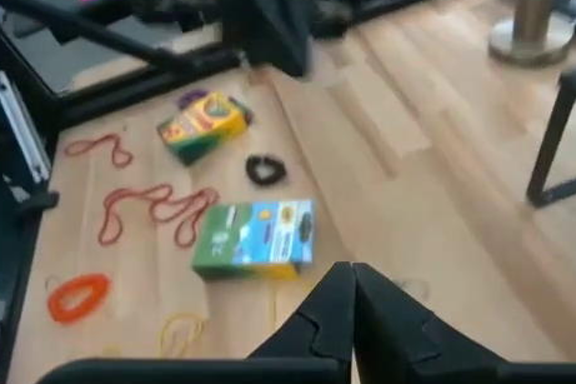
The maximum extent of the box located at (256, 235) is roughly 11.3 cm.
